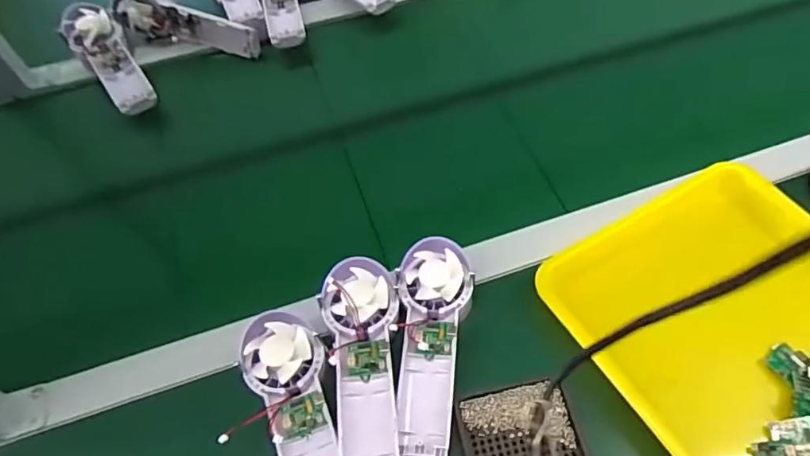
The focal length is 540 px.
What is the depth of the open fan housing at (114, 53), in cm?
65.2
